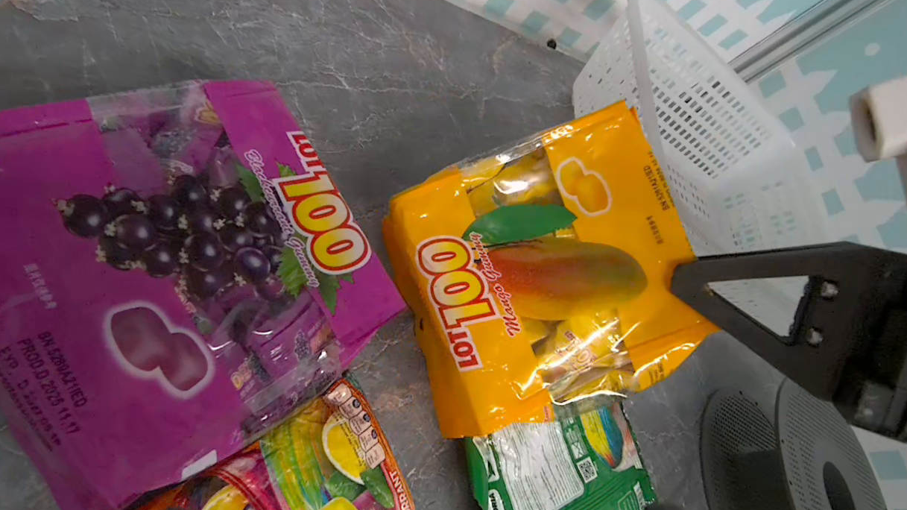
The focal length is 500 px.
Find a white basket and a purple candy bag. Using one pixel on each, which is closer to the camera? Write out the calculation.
White basket: at (740, 174), depth ~ 65.7 cm
Purple candy bag: at (163, 285), depth ~ 18.9 cm
Comparison: 18.9 < 65.7
Answer: purple candy bag
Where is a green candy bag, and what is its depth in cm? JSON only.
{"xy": [561, 485], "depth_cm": 31.2}
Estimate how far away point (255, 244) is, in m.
0.219
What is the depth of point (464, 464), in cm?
30.5
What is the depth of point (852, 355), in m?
0.218
